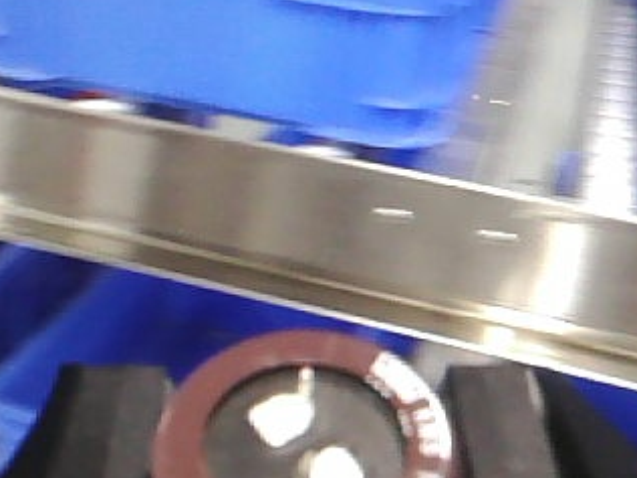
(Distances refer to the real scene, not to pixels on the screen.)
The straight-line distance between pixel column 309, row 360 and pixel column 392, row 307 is 46 centimeters.
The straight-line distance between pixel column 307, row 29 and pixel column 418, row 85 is 7 centimeters.
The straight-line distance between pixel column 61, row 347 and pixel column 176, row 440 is 97 centimeters.
